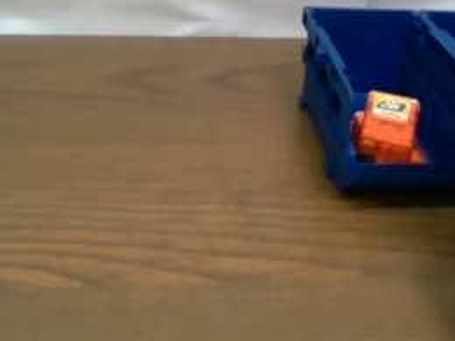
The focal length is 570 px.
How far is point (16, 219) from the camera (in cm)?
36.2
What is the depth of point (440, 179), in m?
0.38
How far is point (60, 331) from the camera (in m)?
0.29
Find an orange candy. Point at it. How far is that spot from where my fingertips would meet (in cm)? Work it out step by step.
Where the fingertips would meet: at (227, 339), depth ≈ 9.6 cm
Orange candy: at (389, 128), depth ≈ 38.9 cm
Ahead = object depth - fingertip depth = 38.9 - 9.6 = 29.3 cm
Right of the fingertips ≈ 11.2 cm
Down from the fingertips ≈ -3.6 cm
Distance = √(ahead² + right² + down²) = √(29.3² + 11.2² + (-3.6)²) = 31.6 cm
